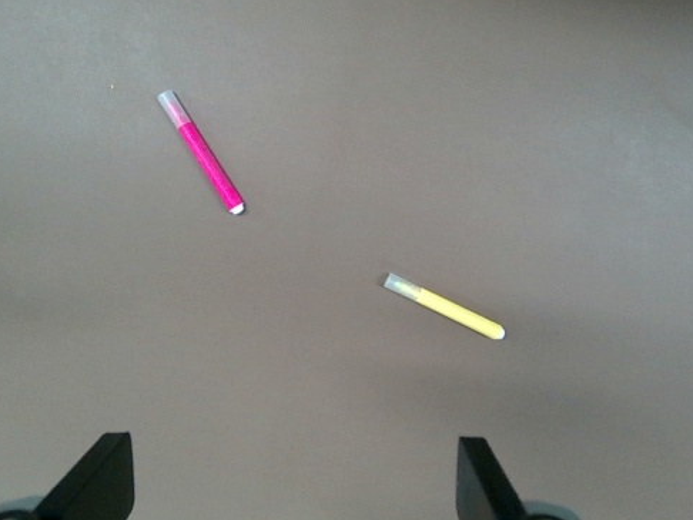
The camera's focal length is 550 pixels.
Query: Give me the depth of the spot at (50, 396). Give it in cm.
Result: 56.9 cm
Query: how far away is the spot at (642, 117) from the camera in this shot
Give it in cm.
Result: 54.4 cm
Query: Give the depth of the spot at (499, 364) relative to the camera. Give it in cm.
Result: 57.9 cm
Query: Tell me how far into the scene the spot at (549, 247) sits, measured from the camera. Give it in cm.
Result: 56.2 cm
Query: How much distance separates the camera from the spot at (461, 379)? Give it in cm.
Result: 58.1 cm
